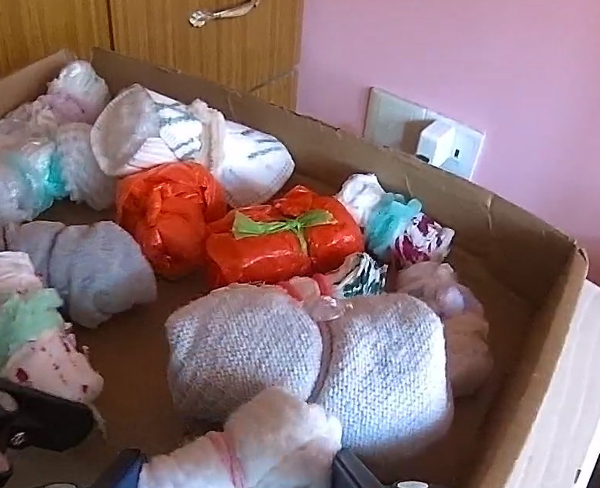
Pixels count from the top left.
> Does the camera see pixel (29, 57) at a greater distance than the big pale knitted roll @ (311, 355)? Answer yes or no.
yes
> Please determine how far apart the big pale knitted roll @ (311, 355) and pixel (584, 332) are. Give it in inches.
6.3 inches
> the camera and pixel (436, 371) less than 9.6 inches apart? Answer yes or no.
yes
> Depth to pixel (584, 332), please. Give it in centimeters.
25.0 centimeters
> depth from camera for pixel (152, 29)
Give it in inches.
20.6 inches
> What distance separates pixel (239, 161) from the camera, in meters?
0.266 meters
